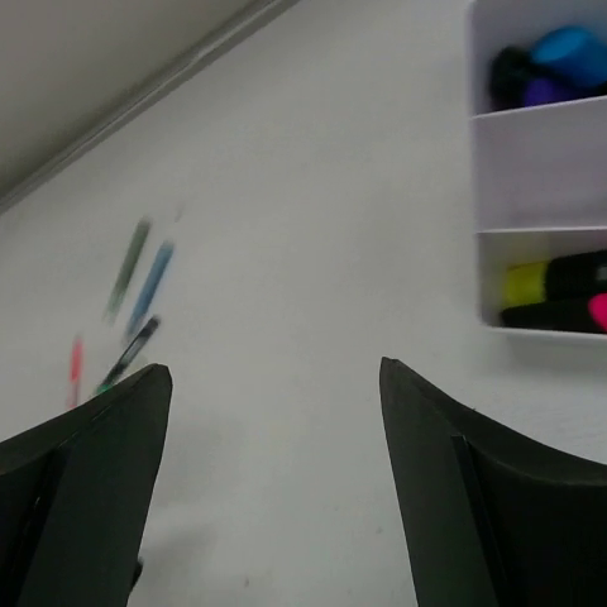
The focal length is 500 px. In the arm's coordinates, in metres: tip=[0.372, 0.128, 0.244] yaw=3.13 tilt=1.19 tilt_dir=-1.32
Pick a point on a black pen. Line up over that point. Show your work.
Black pen: pixel (151, 328)
Where the gripper would land: (471, 400)
Offset right in the picture ≈ -0.302 m
Offset up in the picture ≈ 0.083 m
Picture right, in the arm's axes = (cos(yaw), sin(yaw)) = (cos(3.13), sin(3.13)) = (-1.000, 0.012)
Picture up, in the arm's axes = (-sin(yaw), cos(yaw)) = (-0.012, -1.000)
Move = offset right × picture right + offset up × picture up = -0.302 × (-1.000, 0.012) + 0.083 × (-0.012, -1.000) = (0.301, -0.087) m
New position = tip + move = (0.372, 0.128) + (0.301, -0.087) = (0.673, 0.041) m
Length of the move = √(0.301² + (-0.087)²) = 0.313 m
Lined up before the move (within 0.02 m)? 0.313 ≥ 0.02, so no
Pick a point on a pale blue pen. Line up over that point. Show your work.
Pale blue pen: pixel (165, 253)
Where the gripper would land: (471, 400)
Offset right in the picture ≈ -0.285 m
Offset up in the picture ≈ 0.157 m
Picture right, in the arm's axes = (cos(yaw), sin(yaw)) = (cos(3.13), sin(3.13)) = (-1.000, 0.012)
Picture up, in the arm's axes = (-sin(yaw), cos(yaw)) = (-0.012, -1.000)
Move = offset right × picture right + offset up × picture up = -0.285 × (-1.000, 0.012) + 0.157 × (-0.012, -1.000) = (0.283, -0.160) m
New position = tip + move = (0.372, 0.128) + (0.283, -0.160) = (0.655, -0.032) m
Length of the move = √(0.283² + (-0.160)²) = 0.325 m
Lined up before the move (within 0.02 m)? 0.325 ≥ 0.02, so no
